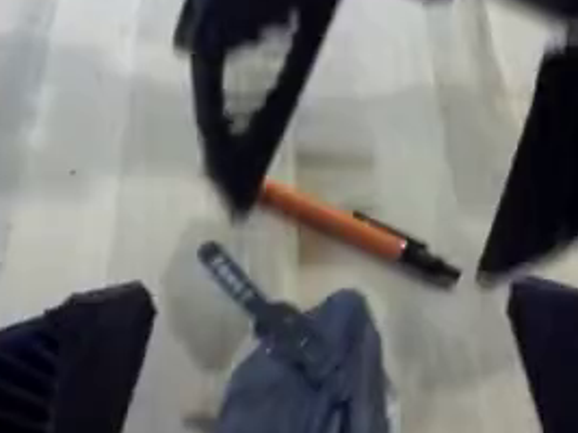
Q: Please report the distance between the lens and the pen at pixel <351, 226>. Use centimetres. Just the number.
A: 40.4
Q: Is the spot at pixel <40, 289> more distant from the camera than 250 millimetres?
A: Yes
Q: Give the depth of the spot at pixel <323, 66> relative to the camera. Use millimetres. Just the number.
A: 479
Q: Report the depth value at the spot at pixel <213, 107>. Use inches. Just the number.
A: 10.0
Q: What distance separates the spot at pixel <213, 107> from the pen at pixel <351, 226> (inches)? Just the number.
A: 6.5
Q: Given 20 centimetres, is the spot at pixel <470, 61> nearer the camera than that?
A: No
